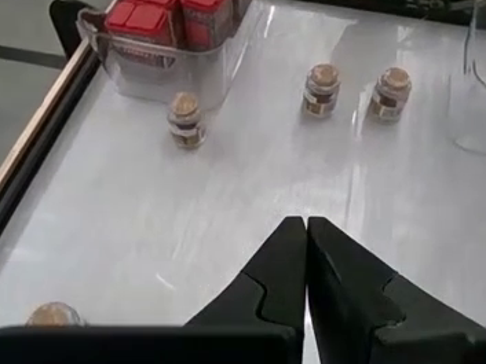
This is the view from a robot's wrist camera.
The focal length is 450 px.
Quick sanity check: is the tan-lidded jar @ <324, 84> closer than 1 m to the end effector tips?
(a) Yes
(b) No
a
